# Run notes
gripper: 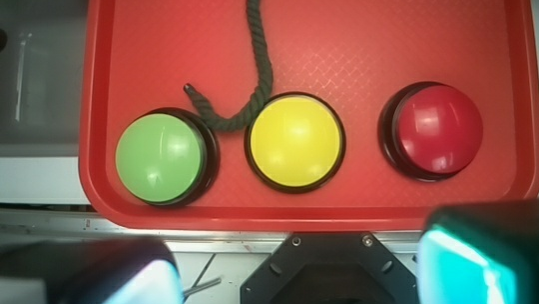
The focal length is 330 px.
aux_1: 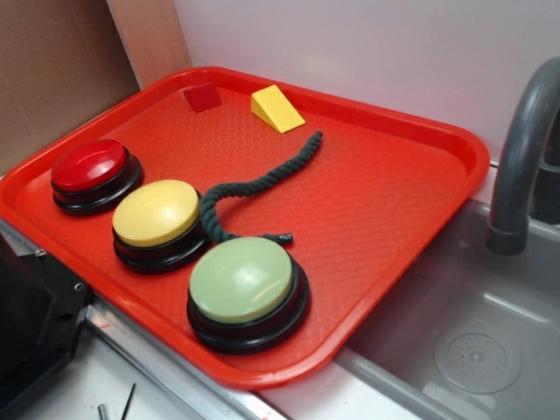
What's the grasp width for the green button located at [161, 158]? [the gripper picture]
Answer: It measures about 0.066 m.
